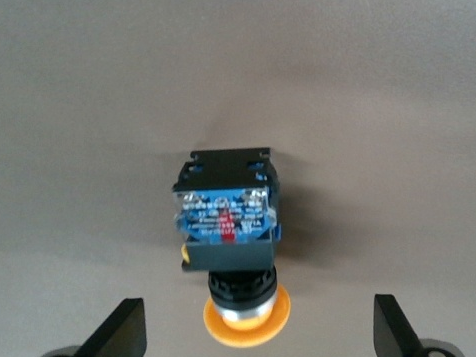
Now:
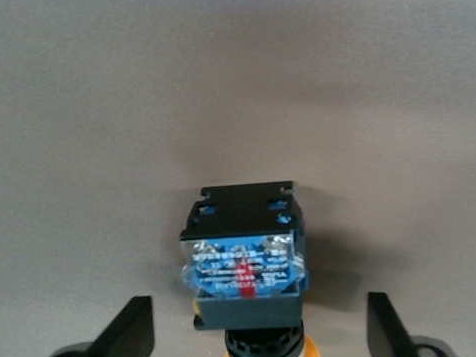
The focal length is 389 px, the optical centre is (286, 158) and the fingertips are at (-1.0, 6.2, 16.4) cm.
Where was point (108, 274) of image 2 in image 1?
[106, 226]
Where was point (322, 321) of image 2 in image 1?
[295, 274]
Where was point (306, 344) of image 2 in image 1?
[278, 289]
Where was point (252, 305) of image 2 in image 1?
[232, 249]
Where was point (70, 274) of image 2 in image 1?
[72, 225]
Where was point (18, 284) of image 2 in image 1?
[24, 233]
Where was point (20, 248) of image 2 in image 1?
[28, 201]
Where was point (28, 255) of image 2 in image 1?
[34, 207]
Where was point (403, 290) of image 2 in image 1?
[369, 249]
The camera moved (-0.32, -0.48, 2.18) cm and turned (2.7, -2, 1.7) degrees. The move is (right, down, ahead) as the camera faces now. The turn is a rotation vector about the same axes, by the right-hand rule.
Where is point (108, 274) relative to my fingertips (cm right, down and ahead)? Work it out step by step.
Match in image 1: (106, 226)
Lens distortion: small
Without the rotation = (106, 226) rotated by (-2.7, 2, -1.7) degrees = (123, 249)
Shift in y = 249 - 274 = -25 px
Pixels from centre = 249 - 158 = 91 px
Depth = (focal length · move down - pixels from centre · move ahead) / shift = (389 · (-0.48) - 91 · 2.18) / (-25) = (-186.72 - 198.38) / (-25) = -385.1 / (-25) = 15.4 cm
Right of the camera = (x - centre x) · depth / focal length = (108 - 286) · 15.4 / 389 = -7.0 cm
Down from the camera = (y - centre y) · depth / focal length = (274 - 158) · 15.4 / 389 = 4.6 cm
From the fingertips = (right, down, depth) - fingertips = (-7.0, 4.6, 15.4) - (-1.0, 6.2, 16.4) = (-6.0, -1.6, -1.0) cm
Between the fingers? no
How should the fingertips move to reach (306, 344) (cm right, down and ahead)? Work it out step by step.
Match in image 1: (278, 289)
Lens distortion: small
Without the rotation = (278, 289) rotated by (-2.7, 2, -1.7) degrees = (296, 310)
Shift in y = 310 - 344 = -34 px
Pixels from centre = 310 - 158 = 152 px
Depth = (focal length · move down - pixels from centre · move ahead) / shift = (389 · (-0.48) - 152 · 2.18) / (-34) = (-186.72 - 331.36) / (-34) = -518.08 / (-34) = 15.2 cm
Right of the camera = (x - centre x) · depth / focal length = (306 - 286) · 15.2 / 389 = 0.8 cm
Down from the camera = (y - centre y) · depth / focal length = (344 - 158) · 15.2 / 389 = 7.3 cm
From the fingertips = (right, down, depth) - fingertips = (0.8, 7.3, 15.2) - (-1.0, 6.2, 16.4) = (1.8, 1.1, -1.2) cm
Between the fingers? maybe
